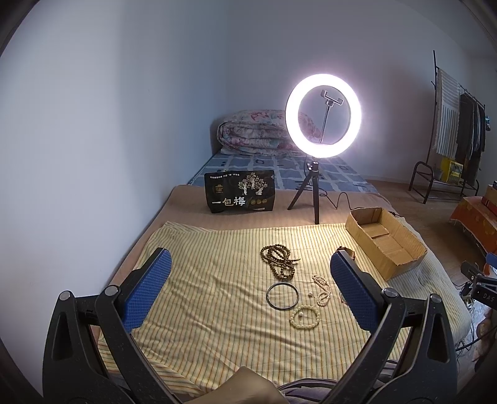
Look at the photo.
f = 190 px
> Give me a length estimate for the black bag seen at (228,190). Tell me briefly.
I'd guess 235 mm.
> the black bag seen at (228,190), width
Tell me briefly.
Best guess: 126 mm.
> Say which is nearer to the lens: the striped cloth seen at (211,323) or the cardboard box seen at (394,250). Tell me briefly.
Pretty sure it's the striped cloth.
